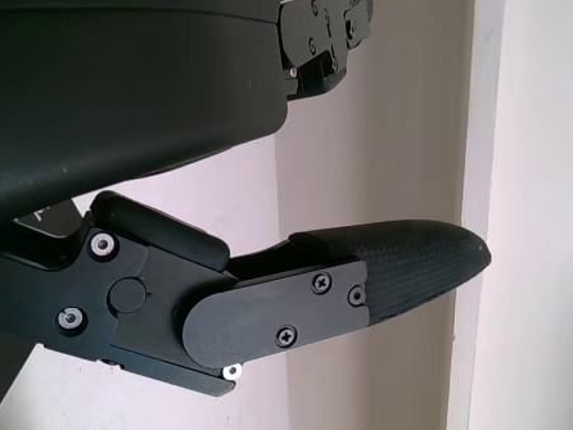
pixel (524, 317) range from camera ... 58.7 cm
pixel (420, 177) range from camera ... 52.6 cm
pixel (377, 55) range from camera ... 49.8 cm
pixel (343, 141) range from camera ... 53.1 cm
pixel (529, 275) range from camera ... 57.1 cm
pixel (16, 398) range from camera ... 22.4 cm
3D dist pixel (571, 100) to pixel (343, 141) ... 21.7 cm
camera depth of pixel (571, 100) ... 51.0 cm
